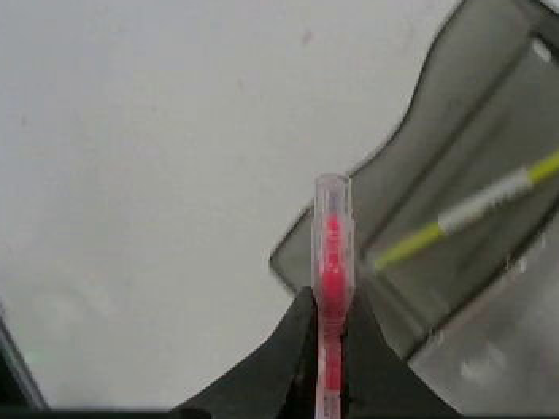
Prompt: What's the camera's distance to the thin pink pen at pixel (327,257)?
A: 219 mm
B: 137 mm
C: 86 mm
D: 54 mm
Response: B

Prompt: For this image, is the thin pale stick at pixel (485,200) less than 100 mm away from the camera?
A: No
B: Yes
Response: A

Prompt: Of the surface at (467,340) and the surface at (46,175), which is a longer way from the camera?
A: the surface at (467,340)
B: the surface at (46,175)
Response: B

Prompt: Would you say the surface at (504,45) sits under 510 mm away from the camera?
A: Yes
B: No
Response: A

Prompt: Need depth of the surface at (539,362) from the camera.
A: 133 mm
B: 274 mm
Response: B

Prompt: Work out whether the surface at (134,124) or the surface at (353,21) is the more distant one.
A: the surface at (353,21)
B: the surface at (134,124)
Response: B

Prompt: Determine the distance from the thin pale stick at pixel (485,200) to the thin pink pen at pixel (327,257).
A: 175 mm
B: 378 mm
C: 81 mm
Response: A

